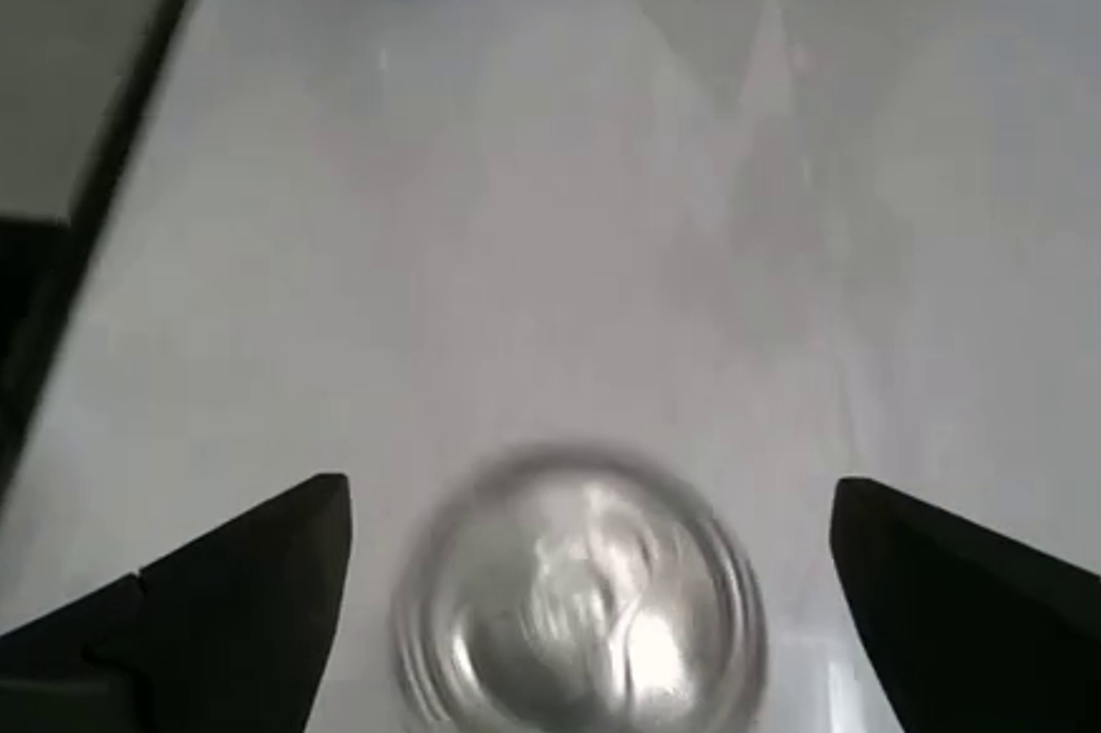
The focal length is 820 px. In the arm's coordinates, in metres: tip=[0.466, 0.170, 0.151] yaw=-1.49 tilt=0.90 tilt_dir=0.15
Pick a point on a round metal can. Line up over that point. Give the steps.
Round metal can: pixel (580, 646)
Where the gripper would land: (599, 688)
Offset right in the picture ≈ -0.004 m
Offset up in the picture ≈ 0.011 m
Picture right, in the arm's axes = (cos(yaw), sin(yaw)) = (cos(-1.49), sin(-1.49)) = (0.081, -0.997)
Picture up, in the arm's axes = (-sin(yaw), cos(yaw)) = (0.997, 0.081)
Move = offset right × picture right + offset up × picture up = -0.004 × (0.081, -0.997) + 0.011 × (0.997, 0.081) = (0.011, 0.005) m
Goal = tip + move = (0.466, 0.170) + (0.011, 0.005) = (0.477, 0.175) m
Distance to move = √(0.011² + 0.005²) = 0.012 m
Lined up before moving (within 0.02 m)? 0.012 < 0.02, so yes
